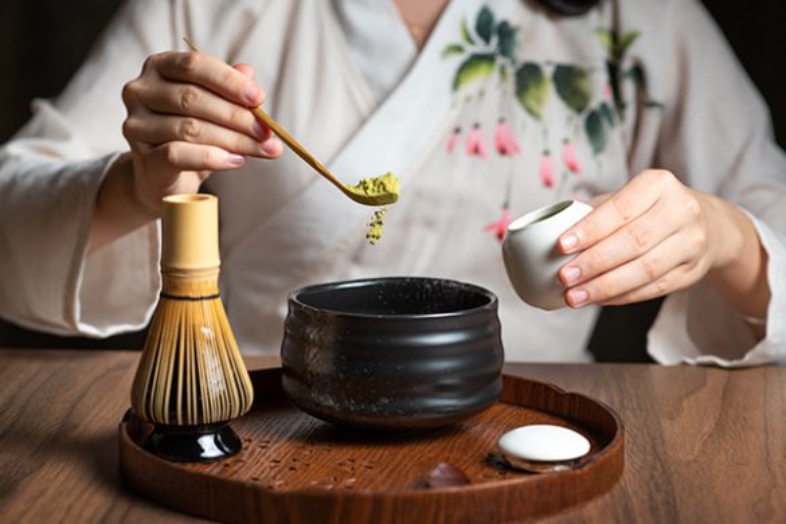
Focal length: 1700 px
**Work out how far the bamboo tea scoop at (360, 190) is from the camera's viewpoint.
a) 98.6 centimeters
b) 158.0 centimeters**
a

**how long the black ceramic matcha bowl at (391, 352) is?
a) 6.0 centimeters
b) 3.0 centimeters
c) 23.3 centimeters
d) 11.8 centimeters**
d

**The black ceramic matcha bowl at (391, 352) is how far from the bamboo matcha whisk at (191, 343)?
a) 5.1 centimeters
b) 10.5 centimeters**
b

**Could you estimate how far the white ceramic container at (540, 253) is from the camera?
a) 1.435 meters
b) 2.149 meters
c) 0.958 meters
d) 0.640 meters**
c

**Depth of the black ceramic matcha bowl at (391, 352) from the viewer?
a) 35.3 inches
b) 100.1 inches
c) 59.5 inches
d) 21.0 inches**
a

